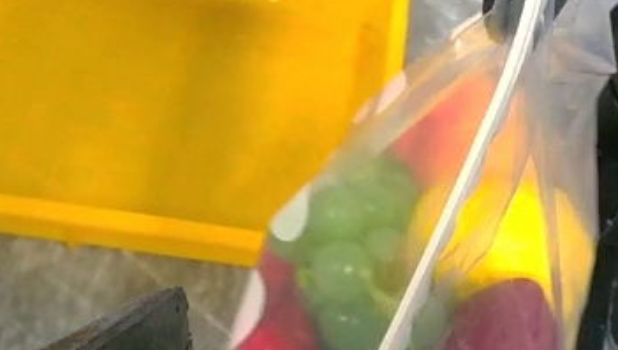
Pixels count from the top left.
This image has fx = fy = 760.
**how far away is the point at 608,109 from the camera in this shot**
52.1 centimeters.

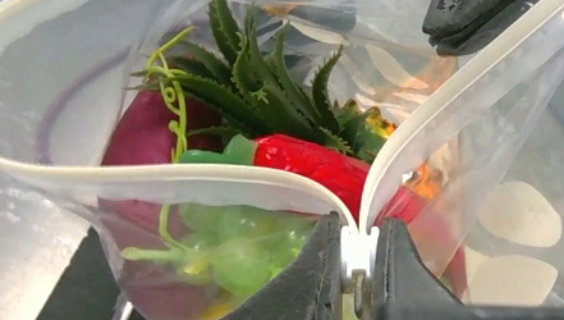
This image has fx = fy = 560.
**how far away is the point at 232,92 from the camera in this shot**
21.9 centimeters.

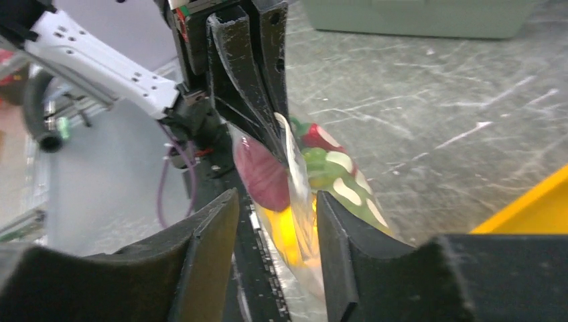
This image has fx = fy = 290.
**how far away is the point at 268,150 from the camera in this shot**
23.7 centimeters.

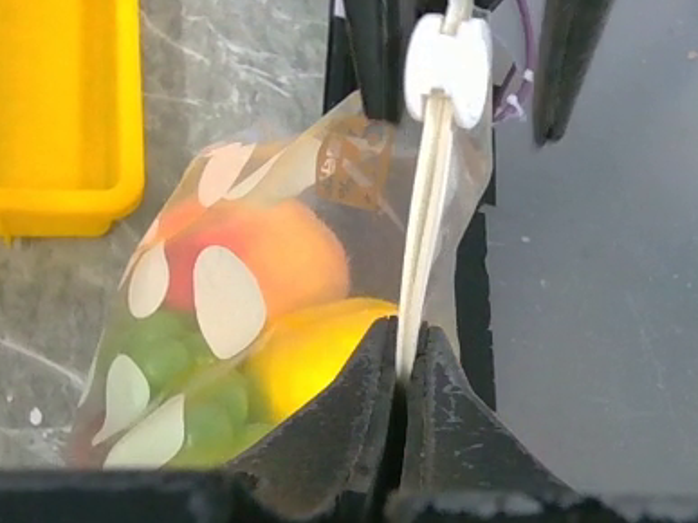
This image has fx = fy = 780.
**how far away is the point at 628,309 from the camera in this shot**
53.8 centimeters.

